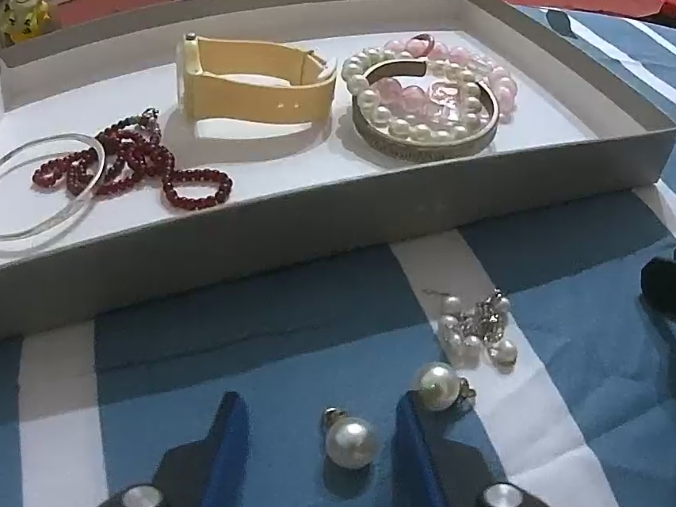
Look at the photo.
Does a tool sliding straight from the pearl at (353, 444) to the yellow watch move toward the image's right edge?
No
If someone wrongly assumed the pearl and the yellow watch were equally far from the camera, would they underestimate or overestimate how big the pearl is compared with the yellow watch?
Overestimate
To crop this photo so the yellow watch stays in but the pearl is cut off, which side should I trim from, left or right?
Right
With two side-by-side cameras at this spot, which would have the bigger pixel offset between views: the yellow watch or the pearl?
The pearl
